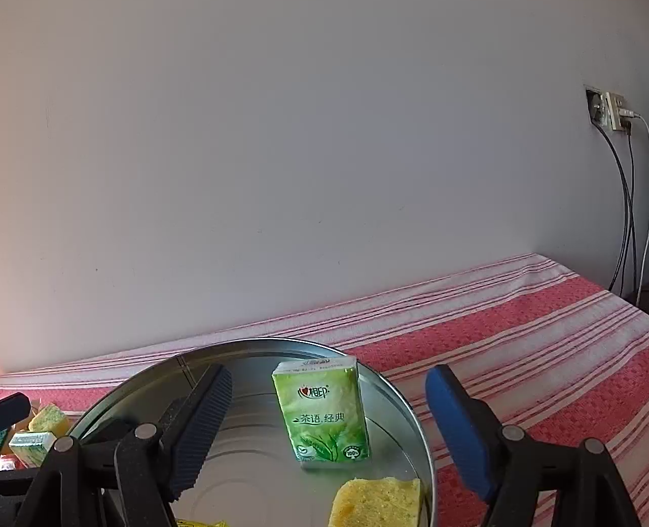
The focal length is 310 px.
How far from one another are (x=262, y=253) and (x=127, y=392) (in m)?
0.243

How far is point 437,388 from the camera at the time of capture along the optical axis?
3.91 inches

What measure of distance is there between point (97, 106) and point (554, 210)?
2.418ft

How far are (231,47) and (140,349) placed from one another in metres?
0.449

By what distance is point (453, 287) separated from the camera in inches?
16.17

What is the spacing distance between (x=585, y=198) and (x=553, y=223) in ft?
0.363

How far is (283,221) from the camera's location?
1.295 ft

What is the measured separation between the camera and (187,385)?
251 mm

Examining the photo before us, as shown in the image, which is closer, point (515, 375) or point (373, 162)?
point (515, 375)

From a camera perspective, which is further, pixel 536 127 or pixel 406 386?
pixel 536 127

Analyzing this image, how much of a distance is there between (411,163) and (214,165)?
0.252 metres

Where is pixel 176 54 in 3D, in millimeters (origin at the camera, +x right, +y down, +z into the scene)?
(-187, -270, 300)

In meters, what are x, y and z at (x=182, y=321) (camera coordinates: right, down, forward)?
(-0.208, 0.082, 0.420)

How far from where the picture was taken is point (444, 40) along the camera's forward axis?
33.3cm

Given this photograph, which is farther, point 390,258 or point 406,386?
point 390,258

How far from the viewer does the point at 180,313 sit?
1.365 feet

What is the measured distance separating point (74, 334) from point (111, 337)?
0.281 ft

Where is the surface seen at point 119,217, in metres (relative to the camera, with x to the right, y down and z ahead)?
(-0.280, -0.068, 0.361)

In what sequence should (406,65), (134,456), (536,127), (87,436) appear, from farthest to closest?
(536,127), (406,65), (87,436), (134,456)

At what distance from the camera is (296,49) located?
0.323 m

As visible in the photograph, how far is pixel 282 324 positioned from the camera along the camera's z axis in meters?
0.416

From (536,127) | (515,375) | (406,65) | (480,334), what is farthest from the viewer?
(536,127)

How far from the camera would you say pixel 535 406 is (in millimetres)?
194
